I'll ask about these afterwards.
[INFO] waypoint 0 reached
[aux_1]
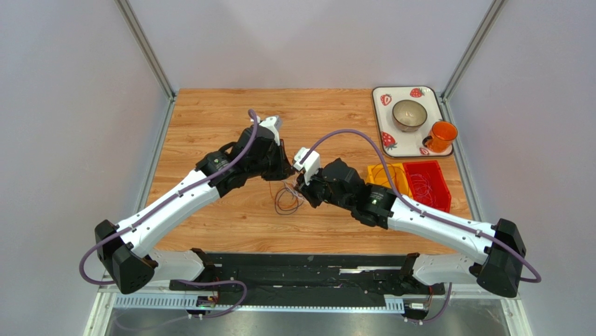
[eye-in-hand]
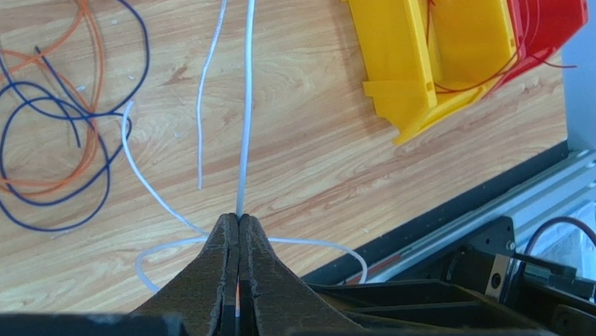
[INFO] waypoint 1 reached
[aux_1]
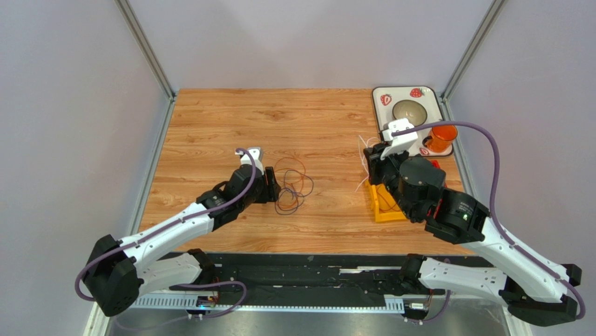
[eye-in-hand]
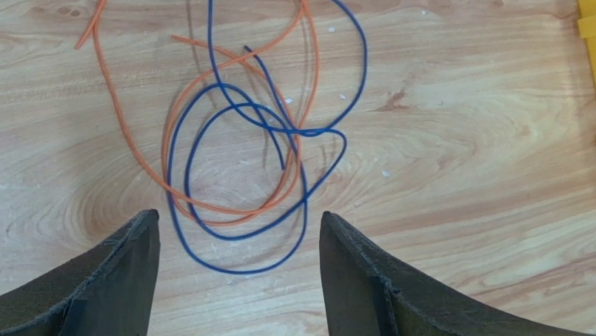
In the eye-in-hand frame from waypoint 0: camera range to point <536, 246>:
64.5 cm
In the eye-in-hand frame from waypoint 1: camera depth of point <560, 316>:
37.2 cm
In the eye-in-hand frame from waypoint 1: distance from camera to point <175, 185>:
24.9 cm
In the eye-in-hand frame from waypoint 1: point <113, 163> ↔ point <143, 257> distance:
13.2 cm
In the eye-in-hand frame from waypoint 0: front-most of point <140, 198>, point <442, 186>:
point <140, 198>
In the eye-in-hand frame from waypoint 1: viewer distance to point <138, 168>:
24.0 cm
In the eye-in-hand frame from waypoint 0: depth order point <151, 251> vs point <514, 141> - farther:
point <514, 141>
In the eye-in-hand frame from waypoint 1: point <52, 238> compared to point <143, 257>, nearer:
point <143, 257>
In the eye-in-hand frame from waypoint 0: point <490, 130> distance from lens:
58.1 cm
